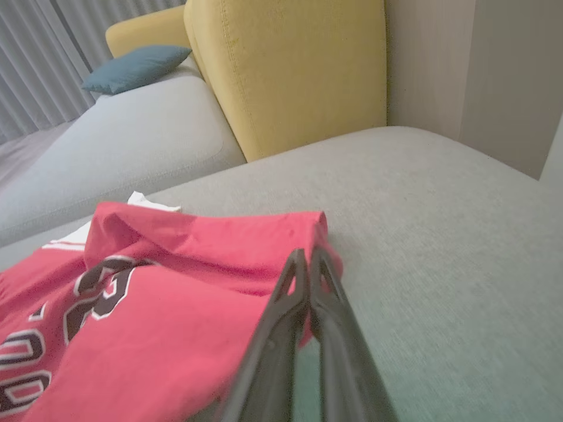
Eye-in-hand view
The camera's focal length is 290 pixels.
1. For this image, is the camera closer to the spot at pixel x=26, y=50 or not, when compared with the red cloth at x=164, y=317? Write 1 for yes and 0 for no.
0
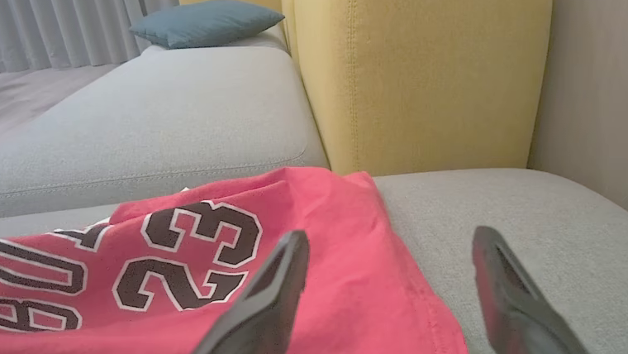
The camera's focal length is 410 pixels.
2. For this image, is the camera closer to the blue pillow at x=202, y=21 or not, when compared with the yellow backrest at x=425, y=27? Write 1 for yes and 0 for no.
0
